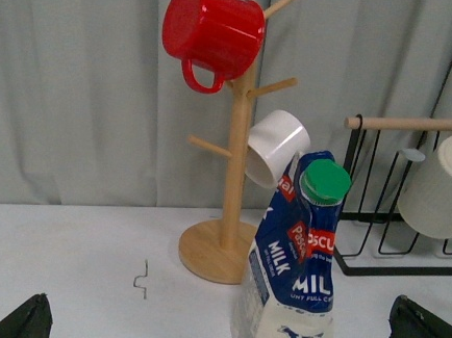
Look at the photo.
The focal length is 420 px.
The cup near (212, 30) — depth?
Roughly 34.9cm

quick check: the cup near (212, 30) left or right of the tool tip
Right

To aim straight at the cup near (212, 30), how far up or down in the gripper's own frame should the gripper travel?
Up 2.7cm

